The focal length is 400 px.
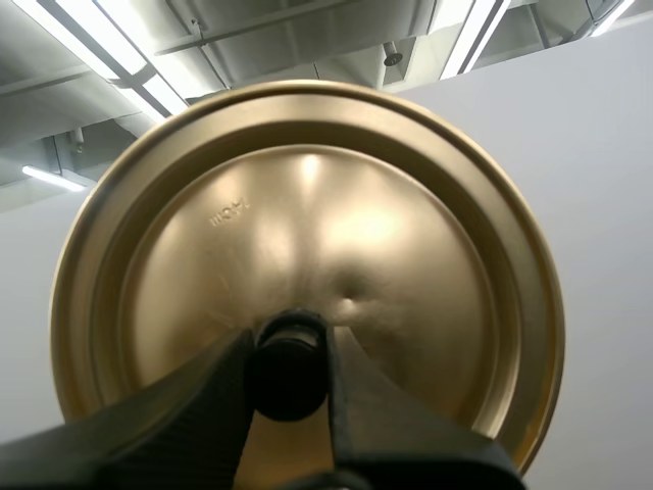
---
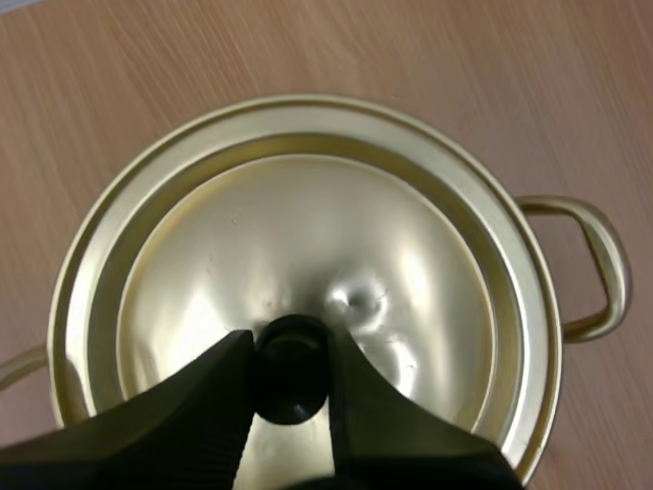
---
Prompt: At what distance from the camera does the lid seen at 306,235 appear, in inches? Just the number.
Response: 6.0

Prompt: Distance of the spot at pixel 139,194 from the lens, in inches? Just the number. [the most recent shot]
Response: 5.6

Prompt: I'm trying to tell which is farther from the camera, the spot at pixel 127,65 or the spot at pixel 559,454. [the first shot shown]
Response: spot at pixel 127,65

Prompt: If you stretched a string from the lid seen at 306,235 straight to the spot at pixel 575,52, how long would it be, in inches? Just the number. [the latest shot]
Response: 7.5

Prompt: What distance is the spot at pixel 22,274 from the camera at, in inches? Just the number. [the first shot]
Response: 17.0

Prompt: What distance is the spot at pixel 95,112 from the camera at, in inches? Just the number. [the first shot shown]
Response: 94.7

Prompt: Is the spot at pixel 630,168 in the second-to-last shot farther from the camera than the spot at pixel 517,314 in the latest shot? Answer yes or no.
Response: Yes.

